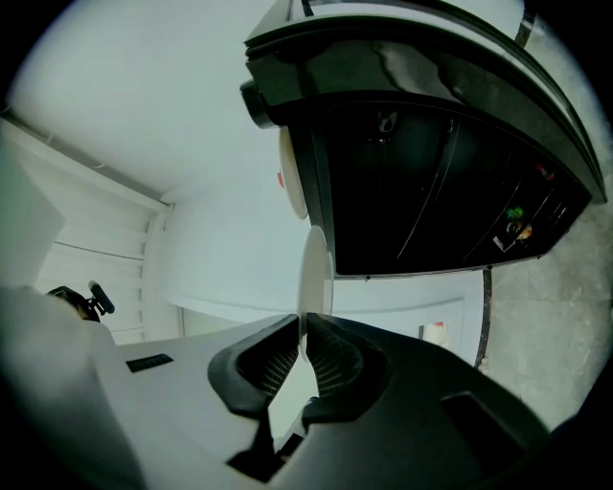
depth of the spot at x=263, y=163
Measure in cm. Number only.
91.4
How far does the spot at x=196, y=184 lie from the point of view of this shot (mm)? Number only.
1057
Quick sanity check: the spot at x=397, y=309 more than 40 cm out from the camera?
Yes
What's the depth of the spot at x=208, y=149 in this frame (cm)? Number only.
75.9
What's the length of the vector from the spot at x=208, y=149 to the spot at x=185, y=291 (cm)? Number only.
114.5
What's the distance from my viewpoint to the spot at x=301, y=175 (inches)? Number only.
6.2
